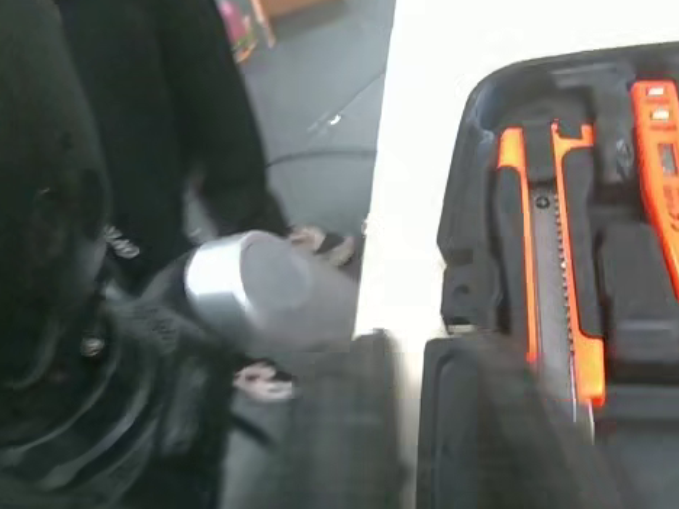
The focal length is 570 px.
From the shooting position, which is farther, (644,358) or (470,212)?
(470,212)

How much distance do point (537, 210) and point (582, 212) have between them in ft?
0.05

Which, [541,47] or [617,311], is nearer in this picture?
[617,311]

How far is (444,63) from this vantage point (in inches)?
11.55

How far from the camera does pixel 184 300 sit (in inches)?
13.80

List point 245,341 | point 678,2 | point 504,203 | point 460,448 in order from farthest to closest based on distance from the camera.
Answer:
point 245,341, point 678,2, point 504,203, point 460,448

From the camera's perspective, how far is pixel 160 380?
276 mm

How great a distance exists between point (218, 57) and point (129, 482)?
0.67 meters

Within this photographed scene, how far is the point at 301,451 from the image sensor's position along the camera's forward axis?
6.3cm

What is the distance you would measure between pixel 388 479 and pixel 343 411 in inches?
0.40

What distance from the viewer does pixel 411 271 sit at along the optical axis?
208 millimetres

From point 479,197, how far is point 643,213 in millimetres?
56

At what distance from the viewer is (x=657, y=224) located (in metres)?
0.18

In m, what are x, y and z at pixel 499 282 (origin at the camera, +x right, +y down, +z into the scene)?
(0.051, 0.009, 0.179)

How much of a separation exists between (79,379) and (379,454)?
203 mm

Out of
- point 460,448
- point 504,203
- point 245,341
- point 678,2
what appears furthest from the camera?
point 245,341

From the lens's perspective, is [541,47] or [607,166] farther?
[541,47]

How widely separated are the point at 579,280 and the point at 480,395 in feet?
0.37

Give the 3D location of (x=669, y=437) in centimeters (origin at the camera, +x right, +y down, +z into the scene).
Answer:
(8.4, 4.6, 13.5)

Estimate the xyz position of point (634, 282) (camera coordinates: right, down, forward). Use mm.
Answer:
(90, 8, 167)

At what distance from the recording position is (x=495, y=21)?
30.9 centimetres

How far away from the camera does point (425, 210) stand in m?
0.23

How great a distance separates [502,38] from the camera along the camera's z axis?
0.969ft
